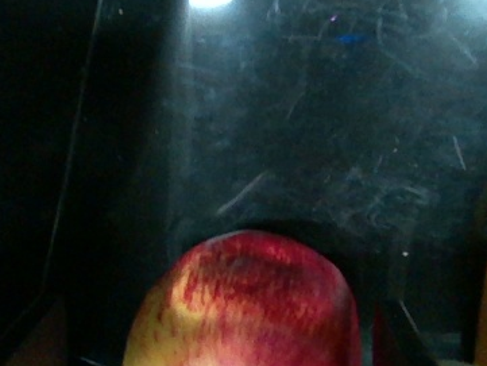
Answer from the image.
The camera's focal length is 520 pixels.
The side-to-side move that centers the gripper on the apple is 0.3 in to the right.
